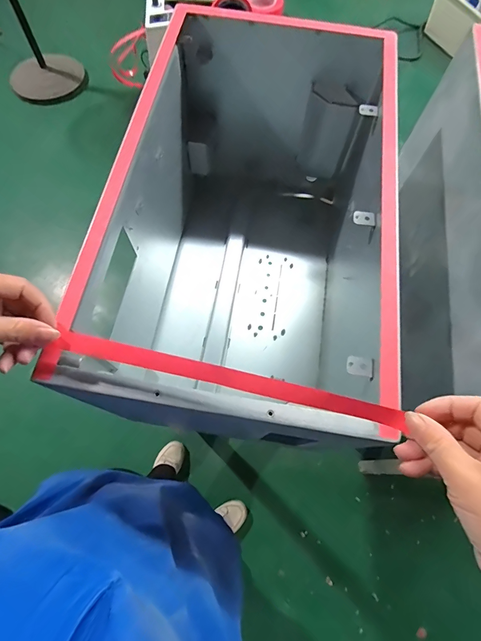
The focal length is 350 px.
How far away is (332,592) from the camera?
1.101 meters

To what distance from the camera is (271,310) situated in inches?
25.73

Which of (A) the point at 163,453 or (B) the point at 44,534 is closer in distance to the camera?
(B) the point at 44,534

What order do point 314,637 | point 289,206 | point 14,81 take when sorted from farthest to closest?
1. point 14,81
2. point 314,637
3. point 289,206

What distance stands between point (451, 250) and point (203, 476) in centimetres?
107.2

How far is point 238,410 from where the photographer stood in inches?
11.18

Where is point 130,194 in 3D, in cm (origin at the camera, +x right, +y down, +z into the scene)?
(-12.8, -14.7, 40.7)

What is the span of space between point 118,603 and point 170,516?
0.690ft

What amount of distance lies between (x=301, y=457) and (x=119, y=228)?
1.058m

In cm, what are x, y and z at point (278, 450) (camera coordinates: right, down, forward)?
(12.9, 44.7, 119.9)

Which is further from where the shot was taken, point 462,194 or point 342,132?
point 342,132

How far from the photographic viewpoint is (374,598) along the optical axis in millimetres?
1081

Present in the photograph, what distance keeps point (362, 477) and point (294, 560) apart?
1.155 ft

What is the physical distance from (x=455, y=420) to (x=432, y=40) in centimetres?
127.5

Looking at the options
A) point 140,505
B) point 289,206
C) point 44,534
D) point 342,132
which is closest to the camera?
point 44,534

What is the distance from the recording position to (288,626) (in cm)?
108.5

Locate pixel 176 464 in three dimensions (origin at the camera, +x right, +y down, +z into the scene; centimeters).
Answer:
(-21.4, 48.3, 117.4)

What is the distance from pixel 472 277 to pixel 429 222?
0.172m

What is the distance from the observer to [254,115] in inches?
30.31

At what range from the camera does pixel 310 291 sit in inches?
26.36

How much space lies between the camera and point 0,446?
129.9 centimetres

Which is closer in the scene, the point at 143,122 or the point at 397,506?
the point at 143,122

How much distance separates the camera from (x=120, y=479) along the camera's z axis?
48.2 centimetres
